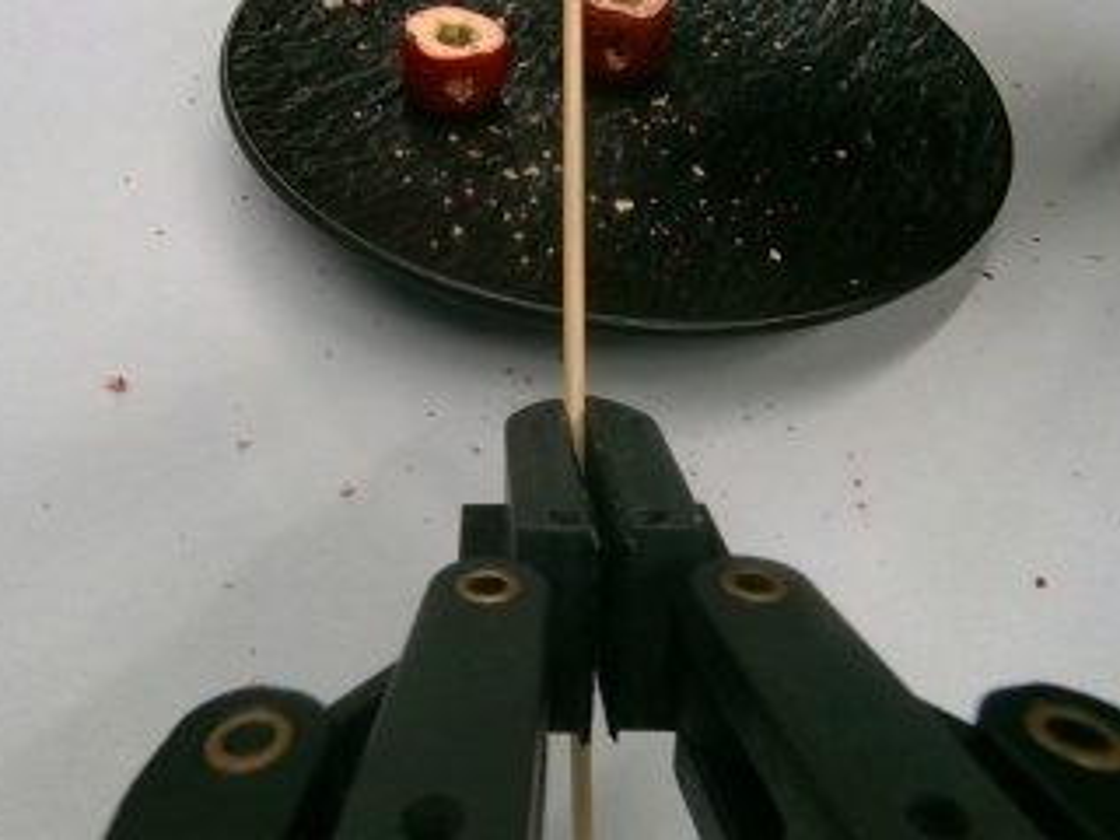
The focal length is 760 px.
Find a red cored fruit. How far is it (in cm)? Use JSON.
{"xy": [453, 43], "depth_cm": 20.4}
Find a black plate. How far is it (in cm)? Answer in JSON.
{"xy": [799, 166], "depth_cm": 20.0}
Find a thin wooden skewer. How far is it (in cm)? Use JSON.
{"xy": [572, 411], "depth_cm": 9.9}
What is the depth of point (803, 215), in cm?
18.6
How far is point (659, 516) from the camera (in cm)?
7.7
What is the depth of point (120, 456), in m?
0.151
